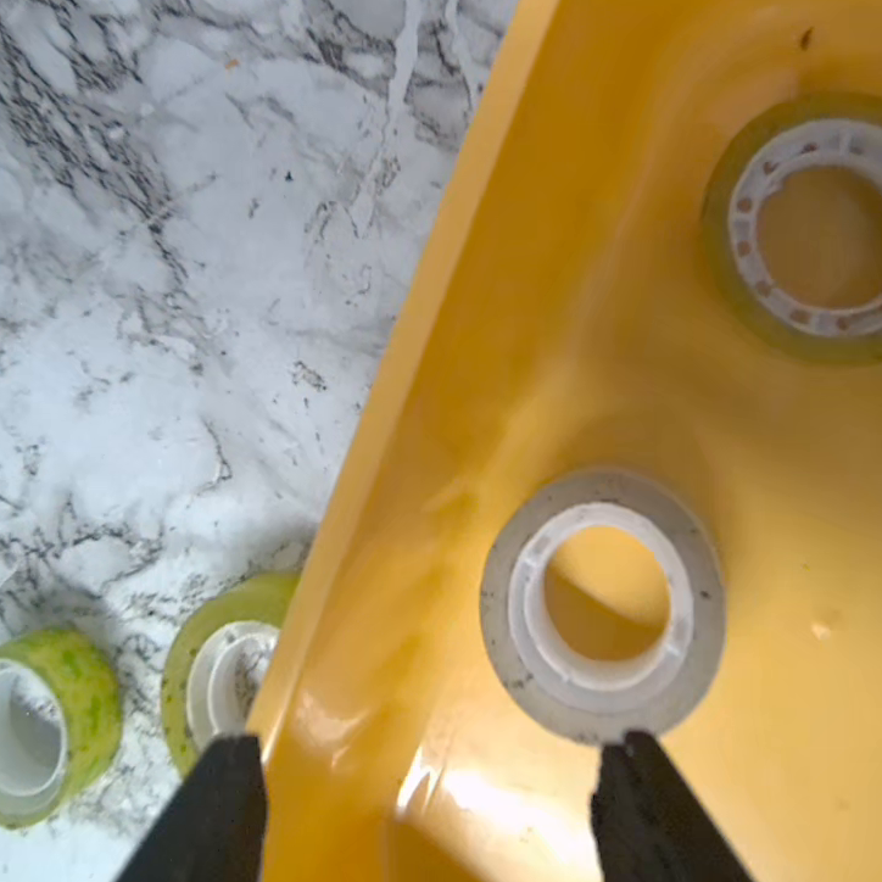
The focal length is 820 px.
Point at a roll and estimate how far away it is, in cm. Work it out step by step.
Location: (585, 699)
Edges: (483, 625), (723, 586)
Span in pixels = sqrt((723 - 483)^2 + (625 - 586)^2) = 243 px
Real span: about 4.5 cm
Depth = focal length * real span / span in pixels = 820 * 4.5 / 243 = 15.2 cm
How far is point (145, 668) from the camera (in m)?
0.206
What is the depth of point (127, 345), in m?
0.210
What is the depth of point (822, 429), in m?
0.158
